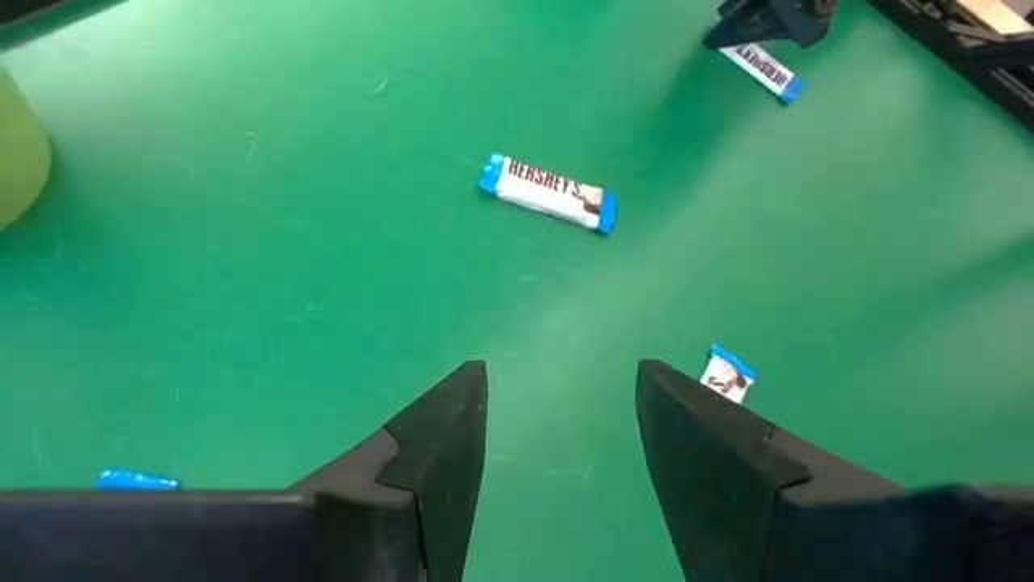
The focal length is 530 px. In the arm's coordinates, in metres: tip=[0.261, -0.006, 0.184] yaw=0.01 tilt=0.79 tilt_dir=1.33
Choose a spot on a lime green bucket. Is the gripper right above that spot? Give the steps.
Lime green bucket: pixel (34, 170)
Going straight down, the gripper lands at: (453, 470)
Error right in the image ≈ -0.230 m
Error up in the image ≈ 0.142 m
Image right, in the arm's axes = (cos(yaw), sin(yaw)) = (cos(0.01), sin(0.01)) = (1.000, 0.010)
Image up, in the arm's axes = (-sin(yaw), cos(yaw)) = (-0.010, 1.000)
Move = error right * image right + error up * image up = -0.230 * (1.000, 0.010) + 0.142 * (-0.010, 1.000) = (-0.231, 0.140) m
Goal = tip + move = (0.261, -0.006) + (-0.231, 0.140) = (0.030, 0.134) m
Length of the move = sqrt((-0.231)^2 + 0.140^2) = 0.270 m
Lined up (within 0.02 m)? 0.270 >= 0.02, so no
